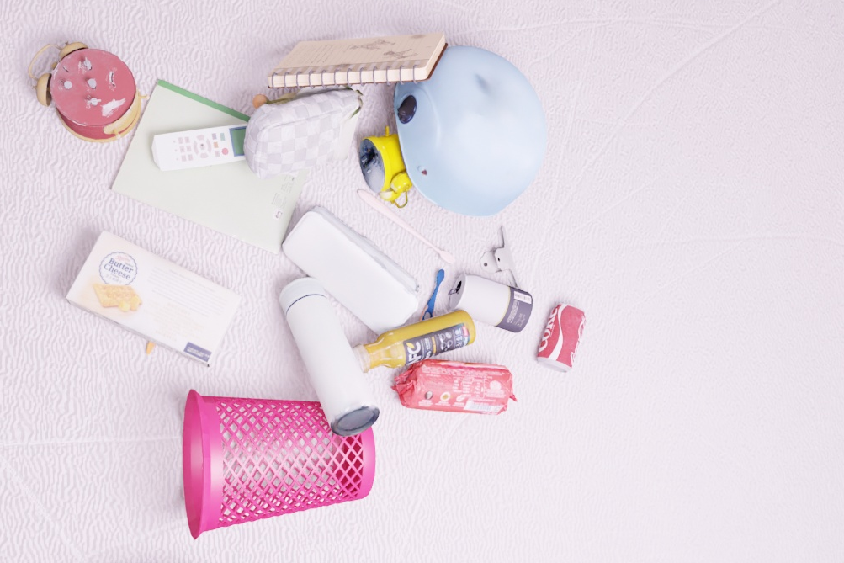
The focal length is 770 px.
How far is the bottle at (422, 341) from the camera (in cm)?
108.4
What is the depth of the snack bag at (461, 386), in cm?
111.2
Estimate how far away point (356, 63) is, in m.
1.062
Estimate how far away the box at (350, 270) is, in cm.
113.3
